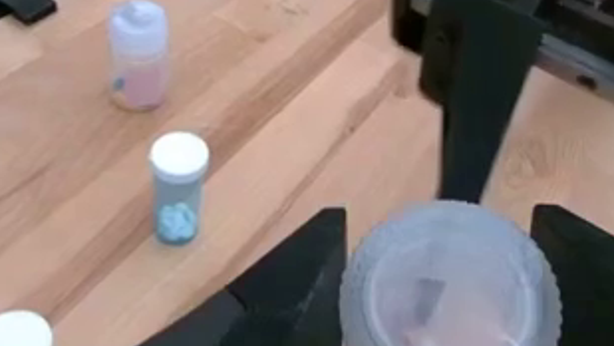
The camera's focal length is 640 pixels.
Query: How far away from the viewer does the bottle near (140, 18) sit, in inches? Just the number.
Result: 14.0
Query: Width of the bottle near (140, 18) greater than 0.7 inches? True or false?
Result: true
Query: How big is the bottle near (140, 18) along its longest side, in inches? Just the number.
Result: 2.6
